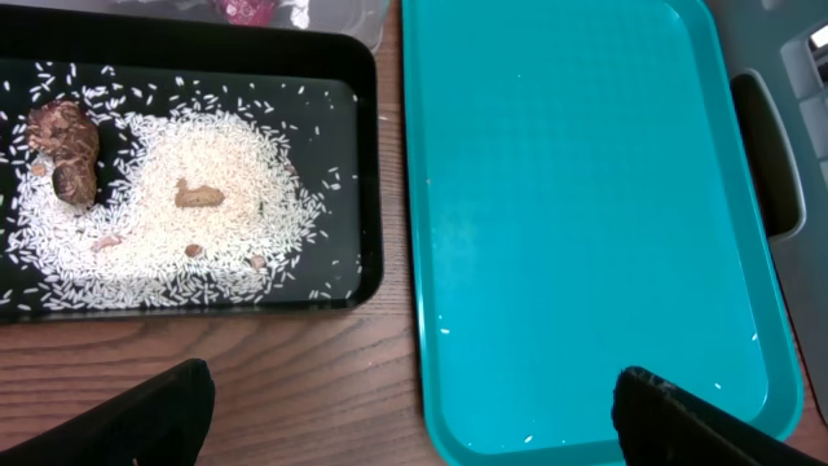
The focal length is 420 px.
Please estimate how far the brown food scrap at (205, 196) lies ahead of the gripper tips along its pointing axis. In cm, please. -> Roughly 18.4 cm ahead of the tips.
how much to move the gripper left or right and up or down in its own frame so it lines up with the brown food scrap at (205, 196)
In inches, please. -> The sideways and vertical offset from the gripper's axis to the brown food scrap at (205, 196) is 5.3 in left and 1.0 in down.
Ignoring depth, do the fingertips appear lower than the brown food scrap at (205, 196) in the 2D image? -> Yes.
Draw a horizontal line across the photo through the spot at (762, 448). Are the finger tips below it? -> No.
